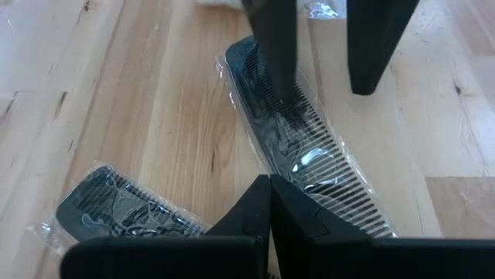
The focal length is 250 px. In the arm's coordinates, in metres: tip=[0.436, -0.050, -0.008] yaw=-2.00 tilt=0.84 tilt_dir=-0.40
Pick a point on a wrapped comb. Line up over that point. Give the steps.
Wrapped comb: at (301, 147)
Where the gripper would land: (272, 187)
Offset right in the image ≈ 0.015 m
Offset up in the image ≈ 0.019 m
Image right, in the arm's axes = (cos(yaw), sin(yaw)) = (cos(-2.00), sin(-2.00)) = (-0.416, -0.909)
Image up, in the arm's axes = (-sin(yaw), cos(yaw)) = (0.909, -0.416)
Move = offset right * image right + offset up * image up = 0.015 * (-0.416, -0.909) + 0.019 * (0.909, -0.416) = (0.011, -0.022) m
Target = tip + move = (0.436, -0.050) + (0.011, -0.022) = (0.447, -0.072) m
Length of the move = sqrt(0.011^2 + (-0.022)^2) = 0.025 m
Lined up before the move (within 0.02 m)? 0.025 >= 0.02, so no
